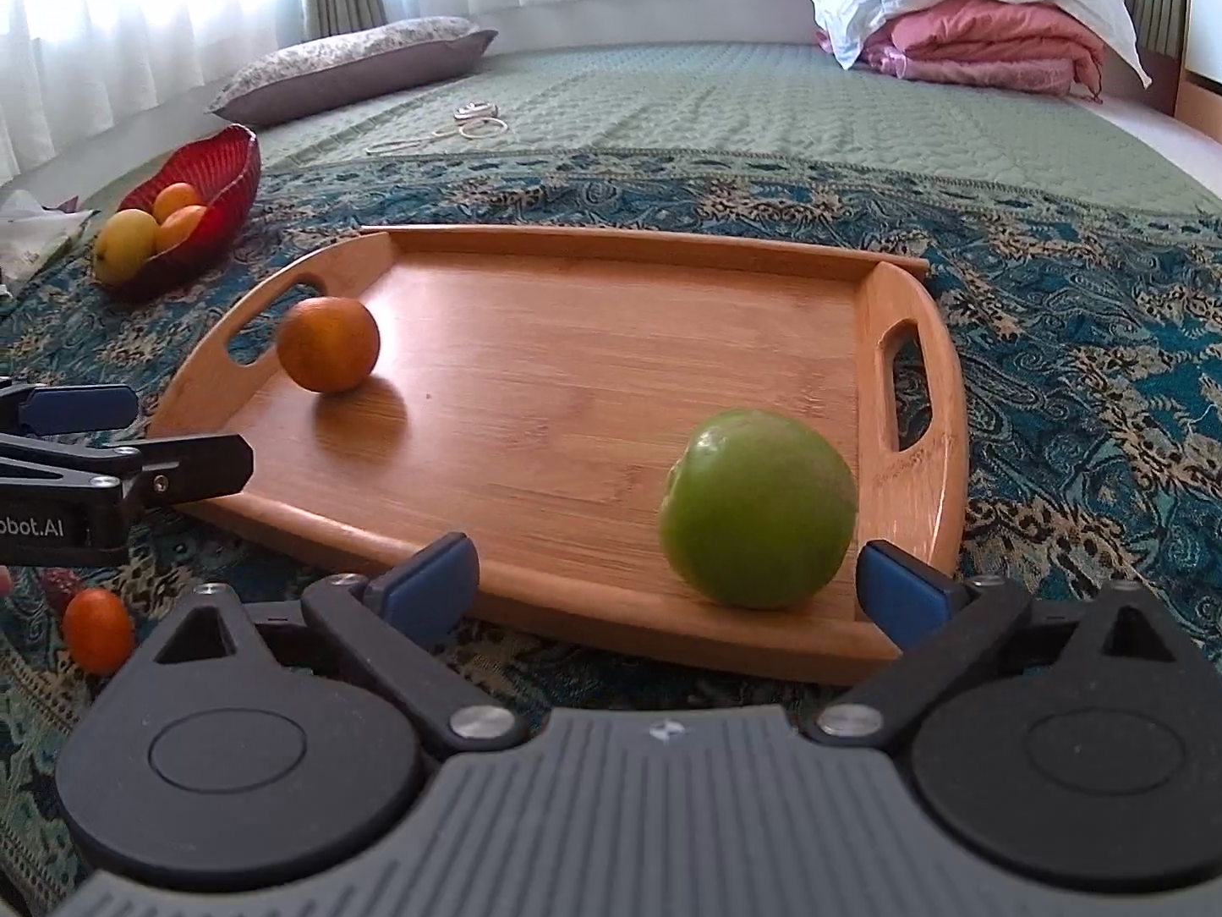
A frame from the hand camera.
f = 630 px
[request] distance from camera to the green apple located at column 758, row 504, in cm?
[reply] I'd say 15.9cm.
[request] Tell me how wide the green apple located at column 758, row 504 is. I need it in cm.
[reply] Somewhere near 5.2cm.
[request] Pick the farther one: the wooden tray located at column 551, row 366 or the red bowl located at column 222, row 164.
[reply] That's the red bowl.
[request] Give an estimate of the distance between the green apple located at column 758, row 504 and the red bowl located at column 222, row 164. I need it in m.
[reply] The distance is about 0.665m.
